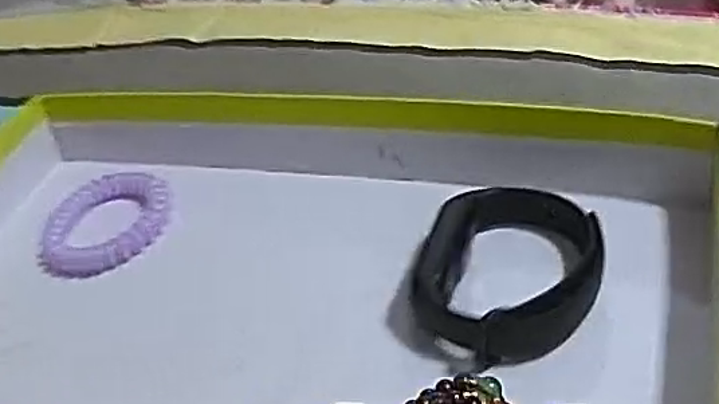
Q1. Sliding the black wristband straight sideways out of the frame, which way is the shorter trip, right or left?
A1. Right

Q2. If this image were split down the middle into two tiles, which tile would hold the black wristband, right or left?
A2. Right

